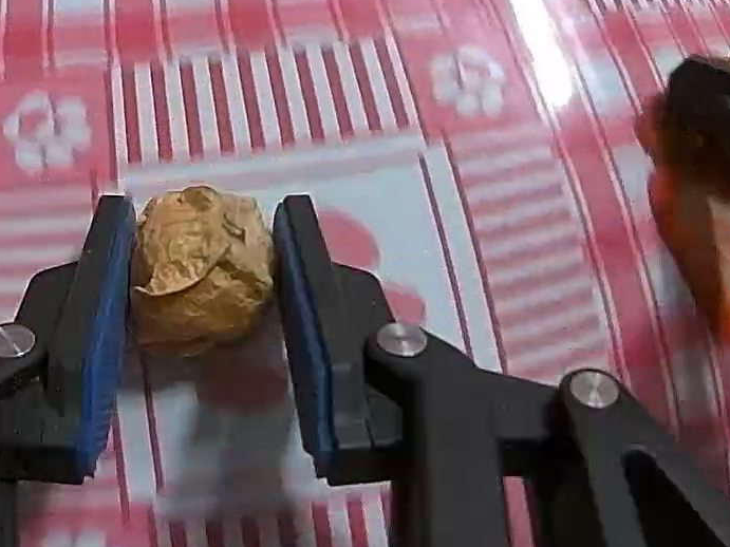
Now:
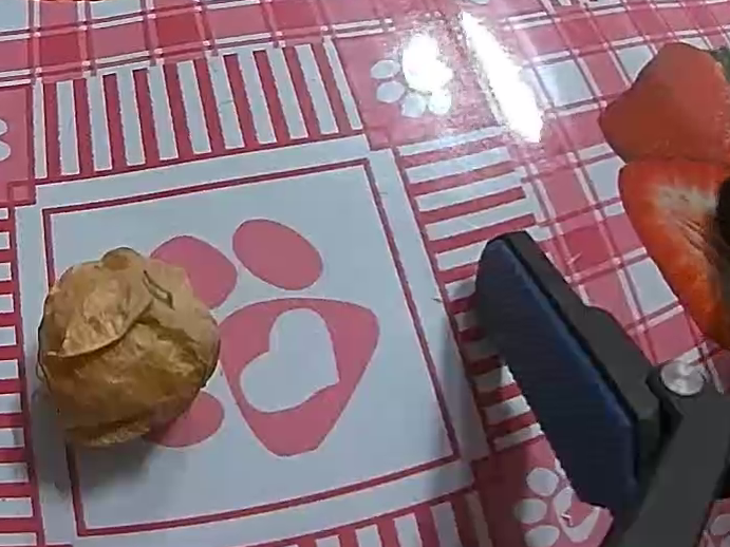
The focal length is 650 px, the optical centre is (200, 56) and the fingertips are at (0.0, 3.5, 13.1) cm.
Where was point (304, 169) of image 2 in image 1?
[366, 162]
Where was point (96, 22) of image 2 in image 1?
[171, 7]
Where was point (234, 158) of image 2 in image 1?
[302, 150]
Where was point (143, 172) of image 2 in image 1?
[218, 161]
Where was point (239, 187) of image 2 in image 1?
[306, 178]
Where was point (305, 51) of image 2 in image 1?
[369, 45]
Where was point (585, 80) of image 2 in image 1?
[625, 86]
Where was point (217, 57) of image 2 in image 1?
[286, 49]
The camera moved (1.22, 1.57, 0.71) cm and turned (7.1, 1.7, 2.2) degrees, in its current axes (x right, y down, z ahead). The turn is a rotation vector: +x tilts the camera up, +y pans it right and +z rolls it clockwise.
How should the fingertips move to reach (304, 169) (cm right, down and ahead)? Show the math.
Same point in image 1: (366, 162)
Lens distortion: small
Without the rotation = (366, 162) rotated by (-7.1, -1.7, -2.2) degrees = (355, 239)
Disparity in y = 239 − 169 = 70 px
Pixels from centre = 239 − 56 = 183 px
Depth = (focal length × move down − pixels from centre × move ahead) ÷ disparity = (650 × 1.57 − 183 × 0.71) ÷ 70 = (1020.5 − 129.93) ÷ 70 = 890.57 ÷ 70 = 12.7 cm
Right of the camera = (x − centre x) × depth ÷ focal length = (304 − 200) × 12.7 ÷ 650 = 2.0 cm
Down from the camera = (y − centre y) × depth ÷ focal length = (169 − 56) × 12.7 ÷ 650 = 2.2 cm
From the fingertips = (right, down, depth) − fingertips = (2.0, 2.2, 12.7) − (0.0, 3.5, 13.1) = (2.0, -1.3, -0.4) cm
Between the fingers? maybe
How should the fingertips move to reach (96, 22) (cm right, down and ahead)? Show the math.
Same point in image 1: (171, 7)
Lens distortion: small
Without the rotation = (171, 7) rotated by (-7.1, -1.7, -2.2) degrees = (151, 89)
Disparity in y = 89 − 22 = 67 px
Pixels from centre = 89 − 56 = 33 px
Depth = (focal length × move down − pixels from centre × move ahead) ÷ disparity = (650 × 1.57 − 33 × 0.71) ÷ 67 = (1020.5 − 23.43) ÷ 67 = 997.07 ÷ 67 = 14.9 cm
Right of the camera = (x − centre x) × depth ÷ focal length = (96 − 200) × 14.9 ÷ 650 = -2.4 cm
Down from the camera = (y − centre y) × depth ÷ focal length = (22 − 56) × 14.9 ÷ 650 = -0.8 cm
From the fingertips = (right, down, depth) − fingertips = (-2.4, -0.8, 14.9) − (0.0, 3.5, 13.1) = (-2.4, -4.3, 1.8) cm
Between the fingers? no
